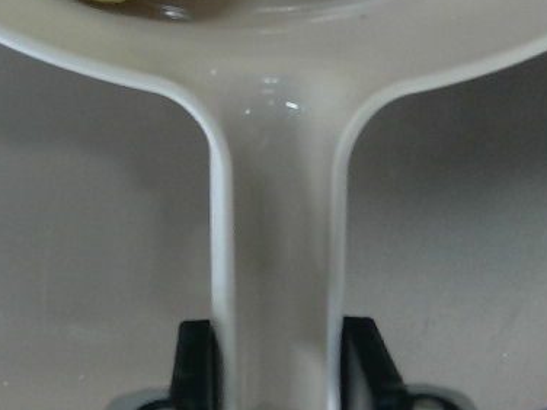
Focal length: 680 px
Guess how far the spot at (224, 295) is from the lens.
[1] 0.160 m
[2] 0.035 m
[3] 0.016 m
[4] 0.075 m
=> 1
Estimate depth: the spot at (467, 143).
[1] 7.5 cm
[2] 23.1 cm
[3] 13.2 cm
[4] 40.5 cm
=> 2
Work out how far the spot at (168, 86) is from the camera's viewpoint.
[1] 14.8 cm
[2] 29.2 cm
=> 1
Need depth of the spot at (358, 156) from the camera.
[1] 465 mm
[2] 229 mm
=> 2
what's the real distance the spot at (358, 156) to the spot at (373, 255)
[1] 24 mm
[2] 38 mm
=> 2
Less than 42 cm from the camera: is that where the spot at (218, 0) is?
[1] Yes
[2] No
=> 1
